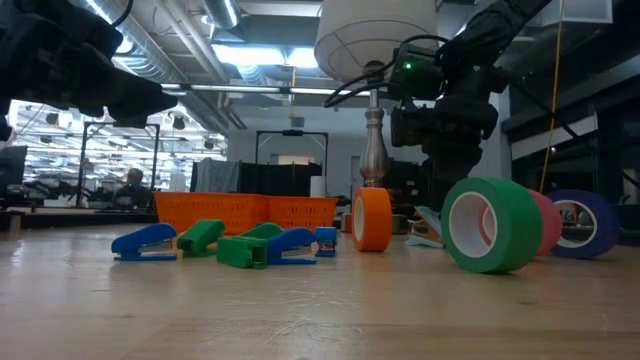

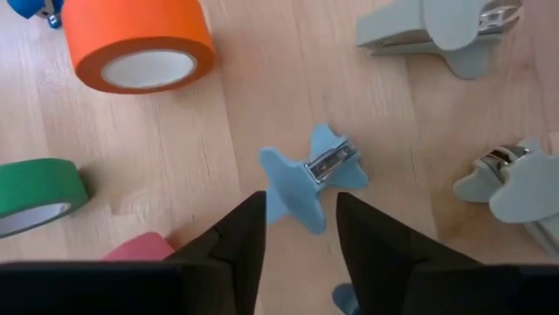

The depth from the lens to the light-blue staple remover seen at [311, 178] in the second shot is 108 millimetres.
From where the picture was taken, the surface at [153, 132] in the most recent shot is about 171 millimetres away.
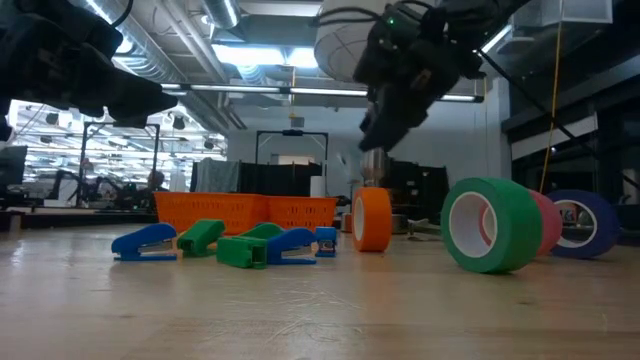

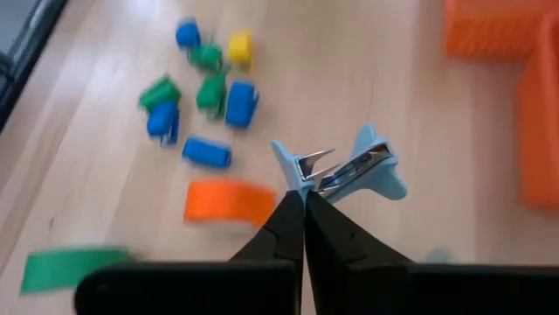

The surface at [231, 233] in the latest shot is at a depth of 221 millimetres.
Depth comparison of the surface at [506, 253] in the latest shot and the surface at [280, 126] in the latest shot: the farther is the surface at [280, 126] in the latest shot.
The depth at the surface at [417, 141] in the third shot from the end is 130 millimetres.
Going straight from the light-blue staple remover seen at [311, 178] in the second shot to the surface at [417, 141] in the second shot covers 58 millimetres.
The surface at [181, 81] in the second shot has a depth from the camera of 153 millimetres.
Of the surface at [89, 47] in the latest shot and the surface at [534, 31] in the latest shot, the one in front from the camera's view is the surface at [534, 31] in the latest shot.
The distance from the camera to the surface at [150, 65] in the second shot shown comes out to 134 millimetres.
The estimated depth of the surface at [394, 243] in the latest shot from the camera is 194 millimetres.
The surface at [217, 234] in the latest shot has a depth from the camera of 223 millimetres.
